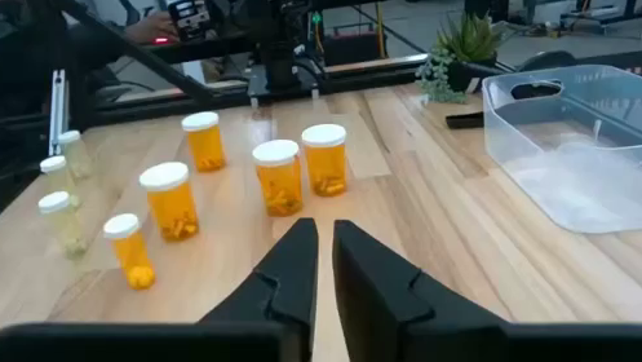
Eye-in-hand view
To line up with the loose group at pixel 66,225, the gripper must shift left.
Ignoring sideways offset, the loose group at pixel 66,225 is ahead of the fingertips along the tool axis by 10 inches.
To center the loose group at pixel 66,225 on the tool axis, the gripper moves 9 inches to the left and 5 inches down.
